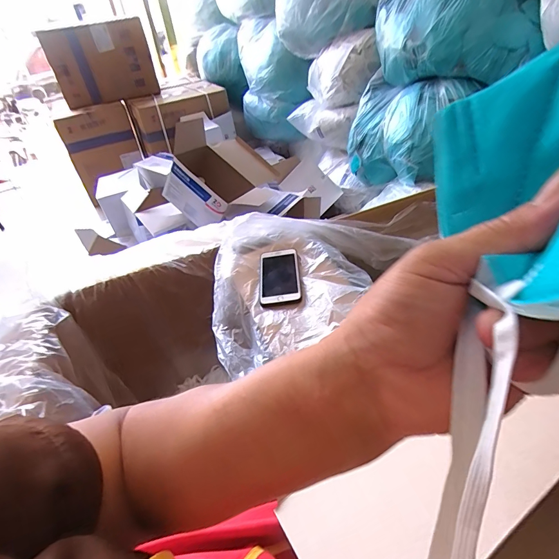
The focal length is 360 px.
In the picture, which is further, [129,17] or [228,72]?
[228,72]

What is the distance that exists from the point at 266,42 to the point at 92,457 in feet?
7.988

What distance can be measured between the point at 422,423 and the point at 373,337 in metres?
0.041

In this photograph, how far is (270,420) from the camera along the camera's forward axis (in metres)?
0.182

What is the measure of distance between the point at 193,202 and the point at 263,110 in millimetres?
1109

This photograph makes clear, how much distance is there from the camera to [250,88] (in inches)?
86.07

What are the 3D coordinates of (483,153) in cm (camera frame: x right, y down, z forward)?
(8.8, -5.5, 15.5)

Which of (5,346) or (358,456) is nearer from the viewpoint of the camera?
(358,456)

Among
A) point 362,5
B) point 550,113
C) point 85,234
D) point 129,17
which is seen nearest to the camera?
point 550,113

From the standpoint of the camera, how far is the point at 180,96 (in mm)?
2379

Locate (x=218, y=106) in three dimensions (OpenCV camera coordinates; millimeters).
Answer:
(-387, -1101, 2272)

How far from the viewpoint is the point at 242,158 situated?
1.616 m

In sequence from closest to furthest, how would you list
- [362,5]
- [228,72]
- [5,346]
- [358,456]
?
1. [358,456]
2. [5,346]
3. [362,5]
4. [228,72]

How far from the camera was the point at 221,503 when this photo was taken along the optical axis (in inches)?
8.77

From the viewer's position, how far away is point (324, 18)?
1.622 metres

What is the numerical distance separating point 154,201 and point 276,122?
985 mm

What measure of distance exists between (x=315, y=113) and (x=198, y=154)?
0.733 m

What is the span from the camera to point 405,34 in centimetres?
131.7

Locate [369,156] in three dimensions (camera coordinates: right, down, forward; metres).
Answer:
(0.382, -0.521, 1.506)

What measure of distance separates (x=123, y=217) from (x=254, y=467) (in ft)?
5.611

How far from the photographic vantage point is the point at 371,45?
1.549m

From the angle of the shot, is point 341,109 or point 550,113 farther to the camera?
point 341,109

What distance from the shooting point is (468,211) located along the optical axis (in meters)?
0.159
